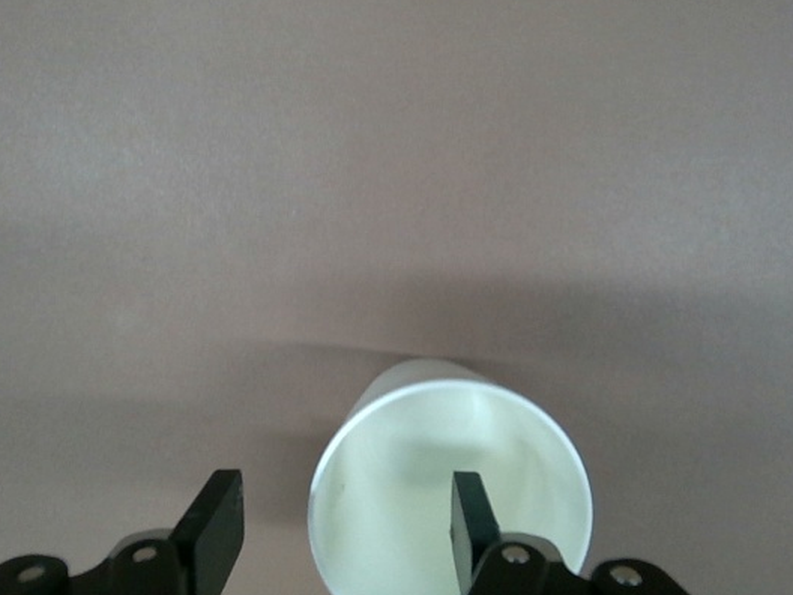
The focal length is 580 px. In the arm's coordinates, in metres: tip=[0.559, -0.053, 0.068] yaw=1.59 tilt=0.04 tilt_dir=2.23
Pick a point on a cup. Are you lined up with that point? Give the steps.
Cup: at (431, 419)
Where the gripper would land: (348, 480)
Offset right in the image ≈ 0.033 m
Offset up in the image ≈ 0.008 m
Image right, in the arm's axes = (cos(yaw), sin(yaw)) = (cos(1.59), sin(1.59)) = (-0.019, 1.000)
Image up, in the arm's axes = (-sin(yaw), cos(yaw)) = (-1.000, -0.019)
Move = offset right · image right + offset up · image up = 0.033 · (-0.019, 1.000) + 0.008 · (-1.000, -0.019) = (-0.009, 0.033) m
Target = tip + move = (0.559, -0.053) + (-0.009, 0.033) = (0.550, -0.020) m
Length of the move = √((-0.009)² + 0.033²) = 0.034 m
Lined up (within 0.02 m)? 0.034 ≥ 0.02, so no
